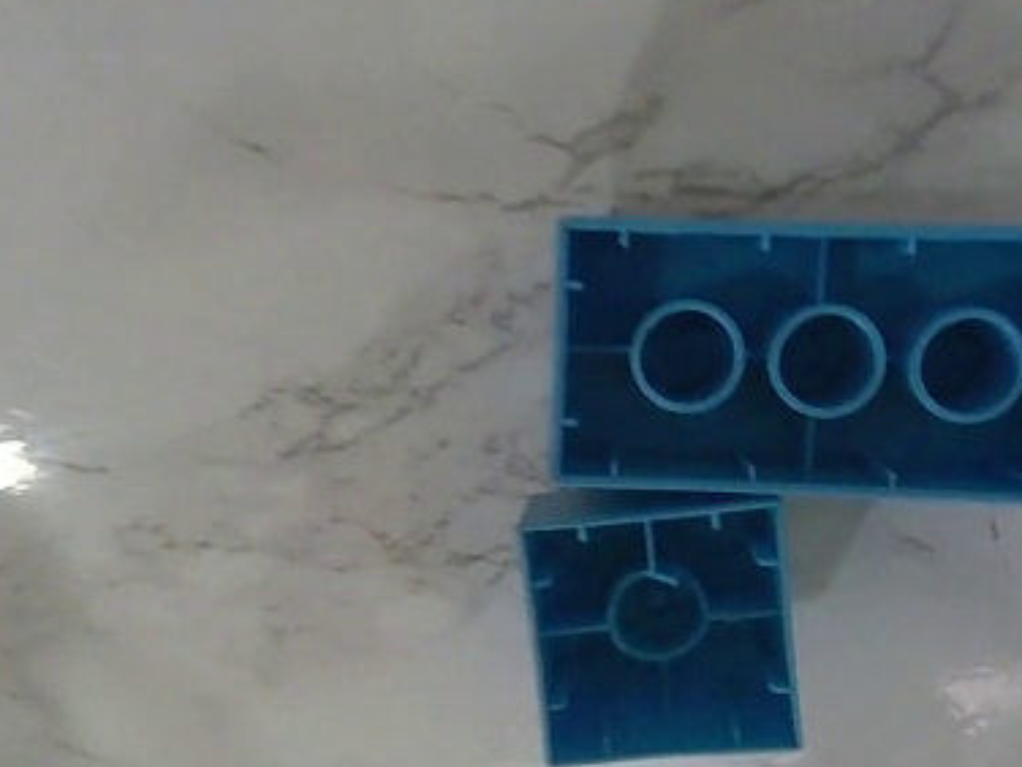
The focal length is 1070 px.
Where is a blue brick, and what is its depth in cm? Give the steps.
Location: (732, 354)
Edges: (837, 490), (847, 227)
Span in the image = √((847 − 837)² + (490 − 227)²) = 263 px
Actual span ≈ 3.0 cm
Distance from the camera = focal length × actual span ÷ span in the image = 1070 × 3.0 ÷ 263 = 12.2 cm
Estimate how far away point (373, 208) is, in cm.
14.9
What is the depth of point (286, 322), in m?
0.153
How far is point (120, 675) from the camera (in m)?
0.165
